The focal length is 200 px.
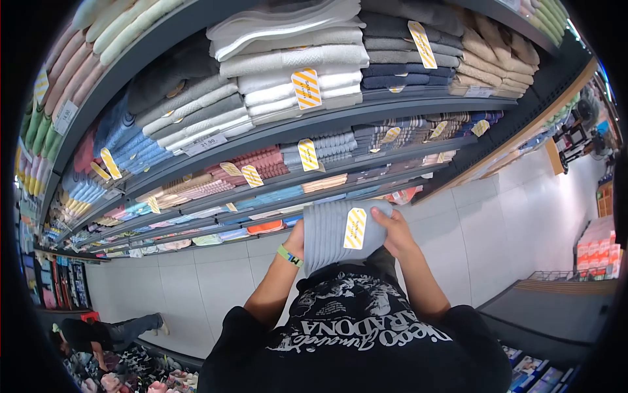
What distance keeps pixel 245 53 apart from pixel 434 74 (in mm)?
329

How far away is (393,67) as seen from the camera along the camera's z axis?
278mm

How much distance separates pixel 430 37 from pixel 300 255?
19.18 inches

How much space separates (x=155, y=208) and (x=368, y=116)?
2.327 ft

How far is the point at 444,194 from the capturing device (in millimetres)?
1391

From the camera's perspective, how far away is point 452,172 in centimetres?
85.9

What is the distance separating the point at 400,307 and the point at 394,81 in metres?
0.41

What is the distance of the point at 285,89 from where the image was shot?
286 mm

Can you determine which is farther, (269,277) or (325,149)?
(325,149)

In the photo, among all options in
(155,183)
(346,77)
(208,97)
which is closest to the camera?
(208,97)

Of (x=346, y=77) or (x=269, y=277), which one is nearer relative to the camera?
(x=346, y=77)

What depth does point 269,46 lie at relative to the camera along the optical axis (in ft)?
0.66

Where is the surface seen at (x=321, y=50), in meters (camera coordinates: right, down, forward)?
(0.000, -0.198, 0.219)

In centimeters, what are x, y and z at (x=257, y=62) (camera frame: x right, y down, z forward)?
(-8.4, -17.7, 21.0)

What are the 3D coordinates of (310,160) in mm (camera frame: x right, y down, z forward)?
(-29, -94, 500)

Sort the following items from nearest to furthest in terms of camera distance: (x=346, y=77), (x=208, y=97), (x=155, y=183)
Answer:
(x=208, y=97) < (x=346, y=77) < (x=155, y=183)

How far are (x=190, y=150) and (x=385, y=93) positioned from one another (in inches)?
15.76

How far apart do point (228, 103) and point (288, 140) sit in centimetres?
20.8

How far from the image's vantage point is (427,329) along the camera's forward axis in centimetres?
21.7

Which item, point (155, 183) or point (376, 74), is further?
point (155, 183)

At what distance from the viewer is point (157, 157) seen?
0.34 m

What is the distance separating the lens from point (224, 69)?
0.667 ft

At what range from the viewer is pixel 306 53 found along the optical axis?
22.0 centimetres
